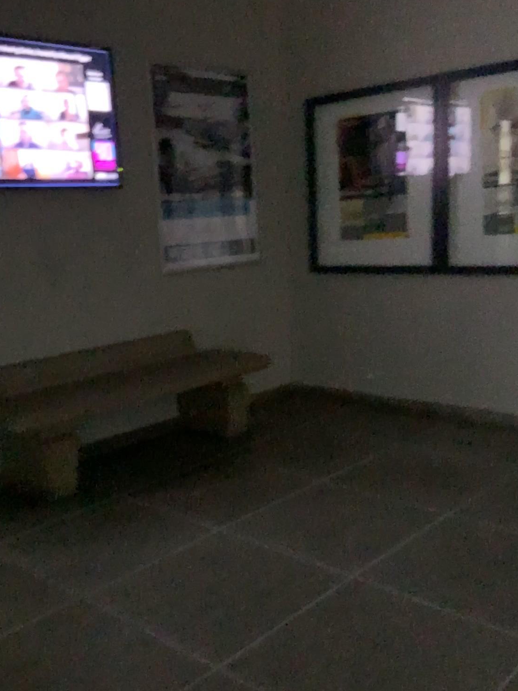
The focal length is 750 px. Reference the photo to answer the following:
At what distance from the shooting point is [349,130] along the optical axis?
480cm

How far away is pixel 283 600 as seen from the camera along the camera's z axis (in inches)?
101

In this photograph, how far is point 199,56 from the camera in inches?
182

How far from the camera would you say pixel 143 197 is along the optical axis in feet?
14.5

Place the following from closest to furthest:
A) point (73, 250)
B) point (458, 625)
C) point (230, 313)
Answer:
point (458, 625), point (73, 250), point (230, 313)

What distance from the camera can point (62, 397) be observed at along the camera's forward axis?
3.70 metres

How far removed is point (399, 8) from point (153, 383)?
2598 mm

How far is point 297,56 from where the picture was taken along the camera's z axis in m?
4.86

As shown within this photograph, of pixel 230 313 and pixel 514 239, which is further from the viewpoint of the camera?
pixel 230 313

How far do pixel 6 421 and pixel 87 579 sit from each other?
3.30 ft

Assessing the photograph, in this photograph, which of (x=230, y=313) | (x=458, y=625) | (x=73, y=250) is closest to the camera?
(x=458, y=625)

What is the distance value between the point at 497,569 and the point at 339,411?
217 centimetres

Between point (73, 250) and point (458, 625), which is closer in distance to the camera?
point (458, 625)

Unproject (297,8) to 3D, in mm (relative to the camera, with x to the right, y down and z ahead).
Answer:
(241, -2131, 4812)

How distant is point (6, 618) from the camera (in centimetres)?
252

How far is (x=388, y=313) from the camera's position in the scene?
4.84 meters

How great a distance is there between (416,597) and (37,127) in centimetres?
284

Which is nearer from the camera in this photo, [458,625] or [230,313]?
[458,625]

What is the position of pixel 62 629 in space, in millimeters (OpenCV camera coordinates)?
(-644, 929, 2436)

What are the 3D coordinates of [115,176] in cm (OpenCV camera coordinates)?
(-81, -95, 421)

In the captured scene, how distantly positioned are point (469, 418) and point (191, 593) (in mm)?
2454

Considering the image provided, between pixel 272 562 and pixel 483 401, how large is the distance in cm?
214

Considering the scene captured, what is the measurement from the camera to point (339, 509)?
3302 mm
